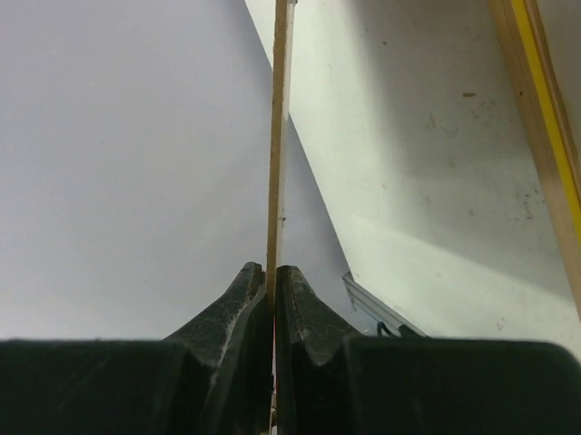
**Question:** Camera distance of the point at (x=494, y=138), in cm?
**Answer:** Roughly 28.9 cm.

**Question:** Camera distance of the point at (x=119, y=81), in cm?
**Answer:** Roughly 58.9 cm.

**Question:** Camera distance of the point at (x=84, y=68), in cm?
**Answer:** Roughly 56.9 cm.

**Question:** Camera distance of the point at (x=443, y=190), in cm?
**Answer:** Roughly 37.4 cm.

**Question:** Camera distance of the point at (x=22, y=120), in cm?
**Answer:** Roughly 55.5 cm.

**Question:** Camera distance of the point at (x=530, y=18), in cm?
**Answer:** Roughly 22.0 cm.

